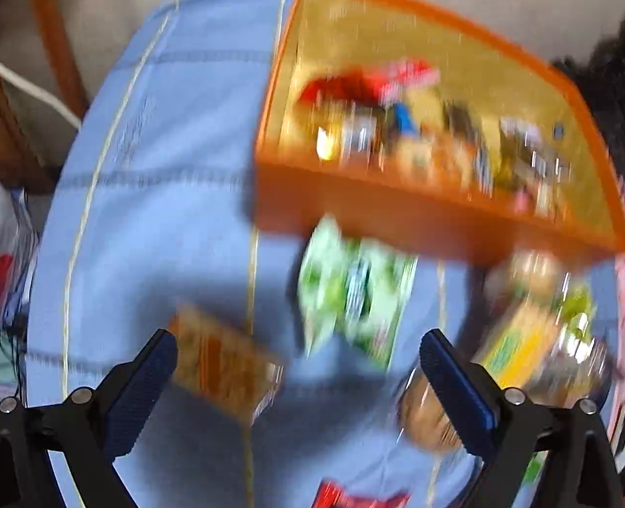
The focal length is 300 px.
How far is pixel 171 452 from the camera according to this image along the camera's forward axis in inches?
6.70

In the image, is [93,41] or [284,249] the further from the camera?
[93,41]

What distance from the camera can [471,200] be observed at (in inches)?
5.11

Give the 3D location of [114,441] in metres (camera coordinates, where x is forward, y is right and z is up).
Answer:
(0.055, -0.051, -0.050)

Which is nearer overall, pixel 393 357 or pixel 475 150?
pixel 393 357

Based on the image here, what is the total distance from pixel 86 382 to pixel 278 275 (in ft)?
0.59

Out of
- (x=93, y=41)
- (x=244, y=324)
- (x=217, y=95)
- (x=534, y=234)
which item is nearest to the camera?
(x=534, y=234)

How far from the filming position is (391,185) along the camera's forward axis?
0.13 meters

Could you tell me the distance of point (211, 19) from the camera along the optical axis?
283 mm

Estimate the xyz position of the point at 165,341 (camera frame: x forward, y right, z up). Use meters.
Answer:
(0.093, -0.051, -0.031)

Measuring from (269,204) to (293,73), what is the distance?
0.622 ft

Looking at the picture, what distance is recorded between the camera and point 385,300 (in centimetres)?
20.8

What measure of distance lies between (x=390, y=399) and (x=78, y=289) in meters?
0.26

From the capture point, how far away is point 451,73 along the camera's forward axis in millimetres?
261

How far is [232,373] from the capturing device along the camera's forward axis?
17.0 centimetres

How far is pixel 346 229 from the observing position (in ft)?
0.61

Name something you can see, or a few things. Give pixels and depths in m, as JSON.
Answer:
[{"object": "yellow packet", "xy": [522, 349], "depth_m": 0.161}, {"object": "blue cloth", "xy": [184, 182], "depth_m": 0.225}, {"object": "green packet", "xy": [355, 300], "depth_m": 0.199}, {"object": "orange box", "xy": [380, 216], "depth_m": 0.160}, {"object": "orange-brown packet", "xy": [223, 363], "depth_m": 0.171}]

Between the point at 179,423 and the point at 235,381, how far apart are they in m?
0.07
